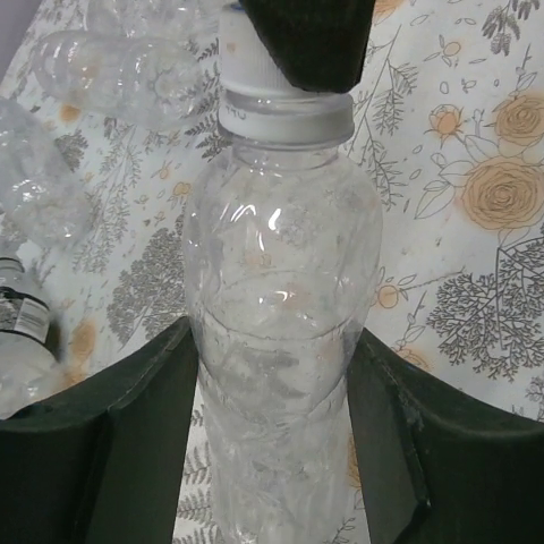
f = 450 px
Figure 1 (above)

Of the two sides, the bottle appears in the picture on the left.
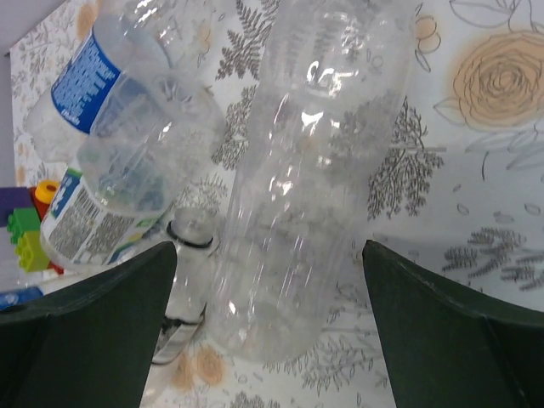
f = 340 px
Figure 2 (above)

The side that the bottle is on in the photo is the left.
